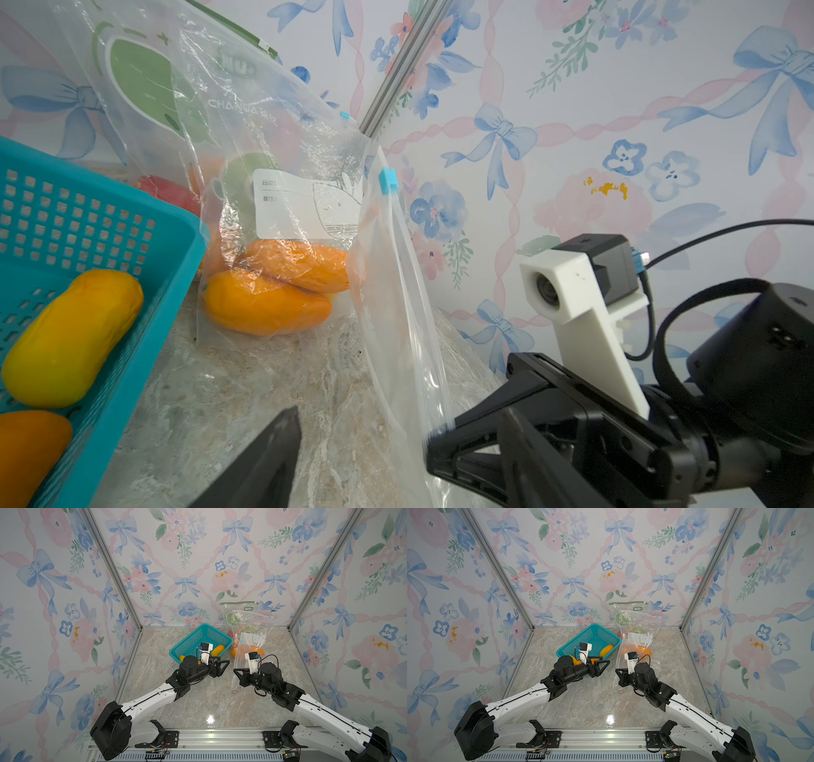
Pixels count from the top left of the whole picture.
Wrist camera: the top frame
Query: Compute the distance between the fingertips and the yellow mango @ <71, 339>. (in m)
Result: 0.288 metres
